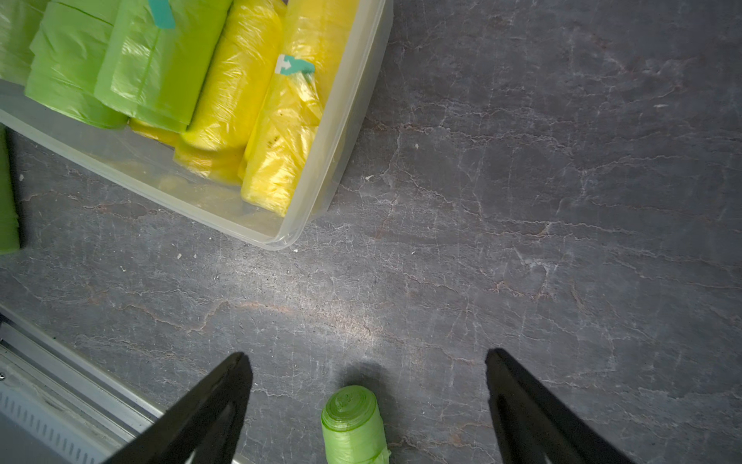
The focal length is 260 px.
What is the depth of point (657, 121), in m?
0.192
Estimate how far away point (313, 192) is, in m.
0.148
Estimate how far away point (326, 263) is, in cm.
24.5
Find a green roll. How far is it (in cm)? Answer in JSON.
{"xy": [354, 435], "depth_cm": 20.2}
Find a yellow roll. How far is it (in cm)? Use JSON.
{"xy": [318, 26], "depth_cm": 14.1}
